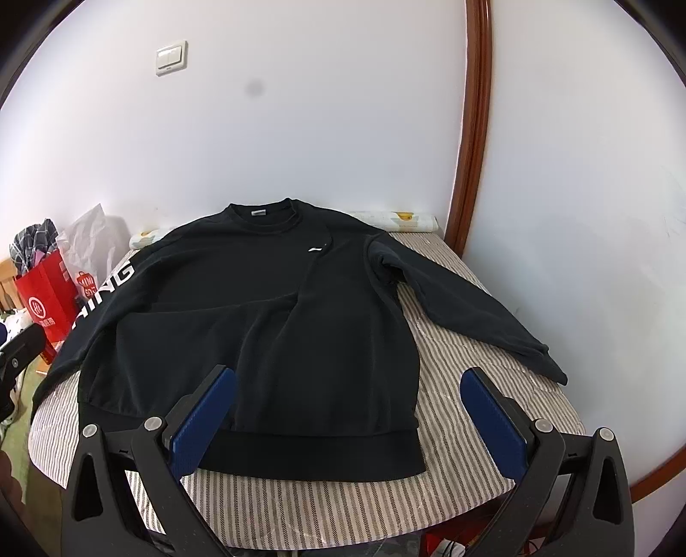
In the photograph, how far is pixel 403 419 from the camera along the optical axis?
27.8 cm

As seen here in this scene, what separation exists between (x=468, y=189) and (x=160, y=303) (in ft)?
2.663

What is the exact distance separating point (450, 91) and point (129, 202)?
0.954 meters

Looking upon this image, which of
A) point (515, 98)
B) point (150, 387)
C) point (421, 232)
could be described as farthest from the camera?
point (421, 232)

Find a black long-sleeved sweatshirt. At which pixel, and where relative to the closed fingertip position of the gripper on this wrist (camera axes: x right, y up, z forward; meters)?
[266,317], offset (-0.120, 0.001, 0.248)

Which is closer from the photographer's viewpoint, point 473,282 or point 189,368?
point 189,368

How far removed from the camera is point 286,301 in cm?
42.1

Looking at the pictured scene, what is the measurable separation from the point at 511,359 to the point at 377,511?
31.2 centimetres

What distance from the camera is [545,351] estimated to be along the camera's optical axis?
1.188 feet

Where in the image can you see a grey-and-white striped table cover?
(463, 368)

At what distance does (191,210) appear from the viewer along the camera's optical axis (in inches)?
23.82

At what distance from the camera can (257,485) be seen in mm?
212

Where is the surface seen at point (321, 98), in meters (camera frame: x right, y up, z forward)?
(-0.062, 0.467, 0.510)

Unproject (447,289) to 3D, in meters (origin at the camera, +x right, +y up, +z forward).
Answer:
(0.194, 0.008, 0.489)

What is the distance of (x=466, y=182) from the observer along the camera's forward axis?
0.661 m

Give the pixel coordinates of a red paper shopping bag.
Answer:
[44,300]

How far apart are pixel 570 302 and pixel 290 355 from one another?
53.5 centimetres

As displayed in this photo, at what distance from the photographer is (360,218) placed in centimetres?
67.2

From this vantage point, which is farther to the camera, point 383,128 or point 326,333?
point 383,128

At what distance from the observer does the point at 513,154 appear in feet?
1.581
